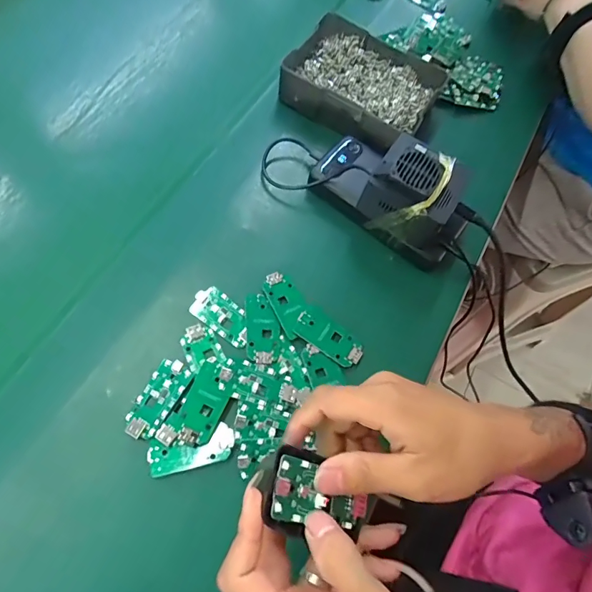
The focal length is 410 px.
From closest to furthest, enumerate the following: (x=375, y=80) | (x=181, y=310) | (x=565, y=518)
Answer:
(x=565, y=518) → (x=181, y=310) → (x=375, y=80)

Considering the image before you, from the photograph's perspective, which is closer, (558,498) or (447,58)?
(558,498)

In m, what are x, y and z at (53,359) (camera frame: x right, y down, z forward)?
(-0.289, 0.075, 0.490)

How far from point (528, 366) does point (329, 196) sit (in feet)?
3.254

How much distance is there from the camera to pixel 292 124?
1.590 feet

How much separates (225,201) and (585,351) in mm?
1142

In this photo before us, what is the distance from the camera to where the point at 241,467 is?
32.0 centimetres

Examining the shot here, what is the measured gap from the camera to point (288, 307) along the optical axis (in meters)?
0.376

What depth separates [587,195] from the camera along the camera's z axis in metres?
0.592

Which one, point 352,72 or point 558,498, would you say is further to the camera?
point 352,72

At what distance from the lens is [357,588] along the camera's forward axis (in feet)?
0.674

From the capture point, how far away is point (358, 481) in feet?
0.786

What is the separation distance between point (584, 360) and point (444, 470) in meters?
1.159

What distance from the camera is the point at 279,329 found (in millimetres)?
368

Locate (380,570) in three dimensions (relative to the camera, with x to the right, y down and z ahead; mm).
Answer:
(49, 160, 244)

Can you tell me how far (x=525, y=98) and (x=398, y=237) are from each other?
1.000ft

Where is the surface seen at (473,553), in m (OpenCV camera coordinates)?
(0.178, 0.258, 0.421)

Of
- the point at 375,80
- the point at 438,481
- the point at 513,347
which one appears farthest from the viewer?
the point at 513,347

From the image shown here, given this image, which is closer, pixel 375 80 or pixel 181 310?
pixel 181 310

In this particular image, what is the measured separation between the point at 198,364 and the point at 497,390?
993 mm

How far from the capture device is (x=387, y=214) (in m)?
0.378

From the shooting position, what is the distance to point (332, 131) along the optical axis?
1.548 ft

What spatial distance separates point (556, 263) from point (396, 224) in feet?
1.582
